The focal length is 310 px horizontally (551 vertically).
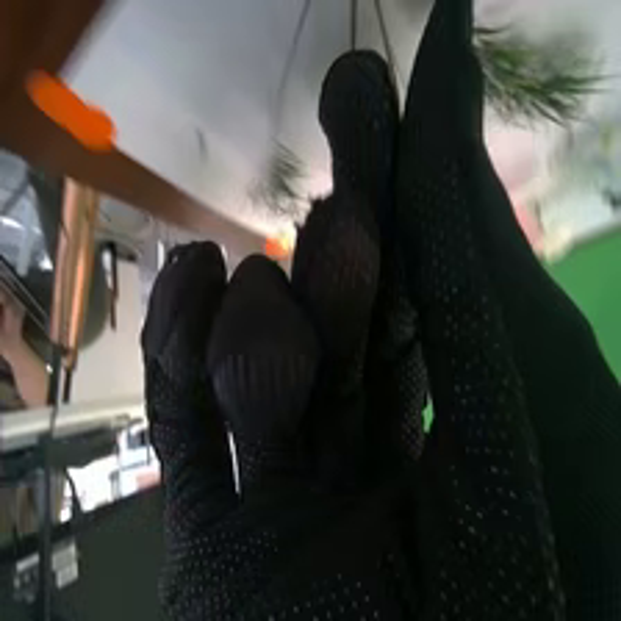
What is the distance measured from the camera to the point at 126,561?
57.8cm

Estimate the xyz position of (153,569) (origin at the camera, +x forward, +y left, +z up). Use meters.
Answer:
(0.606, 0.311, -0.287)

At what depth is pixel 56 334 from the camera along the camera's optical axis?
0.659 m

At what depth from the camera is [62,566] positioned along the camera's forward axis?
1.704 feet

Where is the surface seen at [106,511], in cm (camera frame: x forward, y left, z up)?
(57.4, 38.2, -21.1)

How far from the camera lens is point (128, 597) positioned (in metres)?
0.570

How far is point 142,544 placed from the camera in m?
0.603

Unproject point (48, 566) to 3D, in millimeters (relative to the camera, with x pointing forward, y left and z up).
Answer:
(504, 430, -236)

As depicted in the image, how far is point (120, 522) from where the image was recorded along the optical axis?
0.584 meters

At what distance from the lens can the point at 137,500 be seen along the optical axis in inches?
24.04

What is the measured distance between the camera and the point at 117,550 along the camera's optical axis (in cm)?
57.3

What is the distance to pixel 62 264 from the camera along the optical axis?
64.8 centimetres
